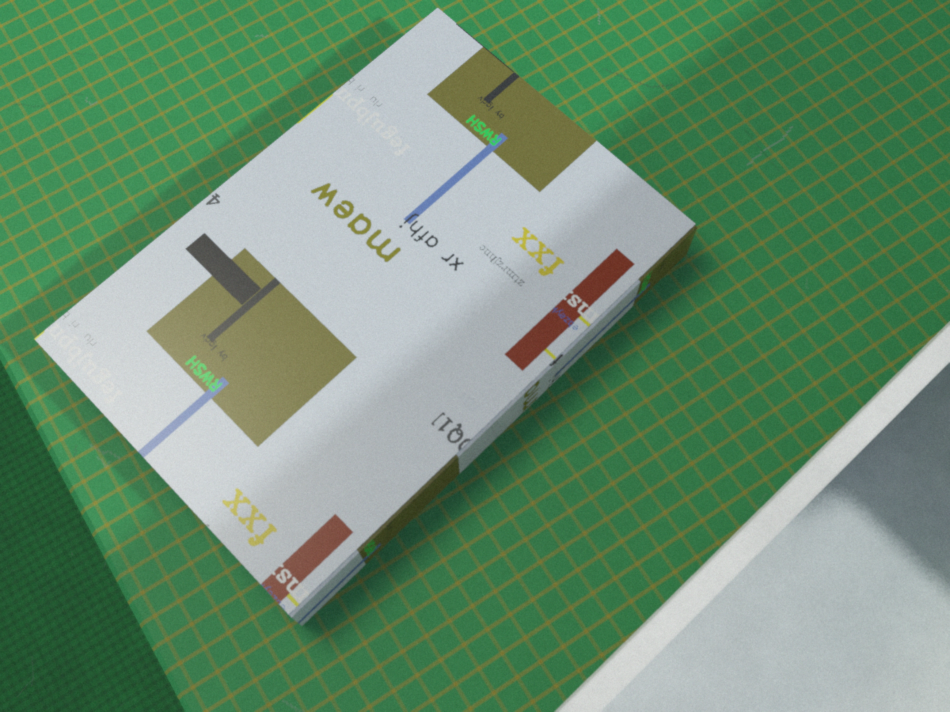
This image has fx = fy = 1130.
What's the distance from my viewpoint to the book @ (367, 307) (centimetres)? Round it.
~36 centimetres

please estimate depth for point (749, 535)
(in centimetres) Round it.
~23 centimetres

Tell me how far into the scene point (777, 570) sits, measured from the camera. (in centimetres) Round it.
~35 centimetres

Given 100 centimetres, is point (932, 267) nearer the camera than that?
Yes

